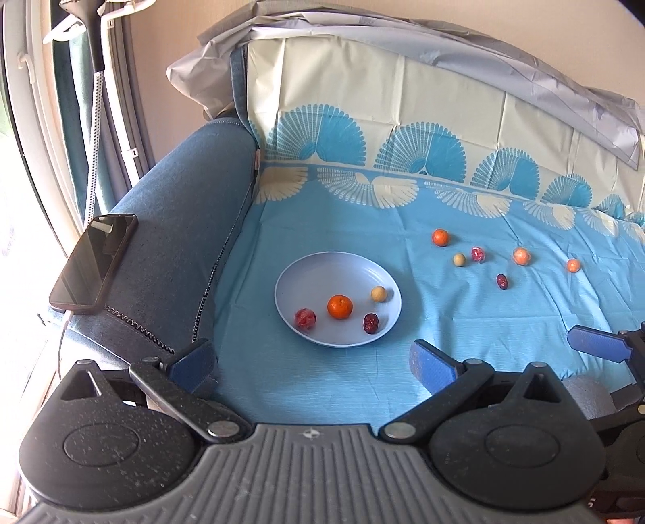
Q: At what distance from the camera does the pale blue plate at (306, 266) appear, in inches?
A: 20.4 in
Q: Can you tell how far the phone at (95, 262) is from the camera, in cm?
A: 28.7 cm
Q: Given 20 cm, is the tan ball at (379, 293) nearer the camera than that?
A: no
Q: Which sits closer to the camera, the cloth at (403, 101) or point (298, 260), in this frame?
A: point (298, 260)
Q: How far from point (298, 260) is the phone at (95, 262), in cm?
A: 32.7 cm
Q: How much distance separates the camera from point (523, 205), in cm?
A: 74.0 cm
